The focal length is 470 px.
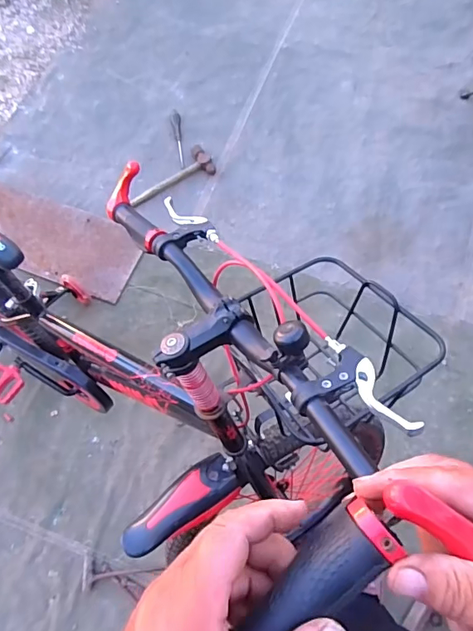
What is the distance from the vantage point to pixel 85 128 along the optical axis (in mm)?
1582

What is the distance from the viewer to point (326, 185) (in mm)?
1505

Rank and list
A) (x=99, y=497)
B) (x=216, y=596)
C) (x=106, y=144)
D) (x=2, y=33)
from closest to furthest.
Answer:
1. (x=216, y=596)
2. (x=99, y=497)
3. (x=106, y=144)
4. (x=2, y=33)

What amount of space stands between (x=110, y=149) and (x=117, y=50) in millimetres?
436

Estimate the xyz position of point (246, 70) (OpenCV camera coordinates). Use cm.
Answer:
(3.7, -86.4, 167.2)

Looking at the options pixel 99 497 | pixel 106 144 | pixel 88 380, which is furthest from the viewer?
pixel 106 144

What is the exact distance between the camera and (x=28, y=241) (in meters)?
1.48

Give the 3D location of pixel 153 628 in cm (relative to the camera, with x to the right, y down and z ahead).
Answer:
(-3.5, 13.3, 20.2)

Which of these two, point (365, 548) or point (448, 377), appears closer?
point (365, 548)

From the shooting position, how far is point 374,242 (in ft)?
4.72

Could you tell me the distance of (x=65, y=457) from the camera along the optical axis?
125.5cm

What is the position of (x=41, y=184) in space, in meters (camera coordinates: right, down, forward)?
(-0.620, -0.416, 1.512)

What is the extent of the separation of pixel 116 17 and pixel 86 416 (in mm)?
1463

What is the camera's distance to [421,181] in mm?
1498

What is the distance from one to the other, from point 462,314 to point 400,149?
0.58m

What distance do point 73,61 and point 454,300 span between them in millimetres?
1524

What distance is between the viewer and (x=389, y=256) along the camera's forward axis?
142.0 cm

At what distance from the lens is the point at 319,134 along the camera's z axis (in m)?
1.56

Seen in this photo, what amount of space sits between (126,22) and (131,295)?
1089 mm

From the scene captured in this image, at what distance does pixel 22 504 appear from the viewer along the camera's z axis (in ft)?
4.04

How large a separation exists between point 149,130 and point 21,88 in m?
0.50

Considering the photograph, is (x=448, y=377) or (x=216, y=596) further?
(x=448, y=377)

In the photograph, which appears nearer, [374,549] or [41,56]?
[374,549]
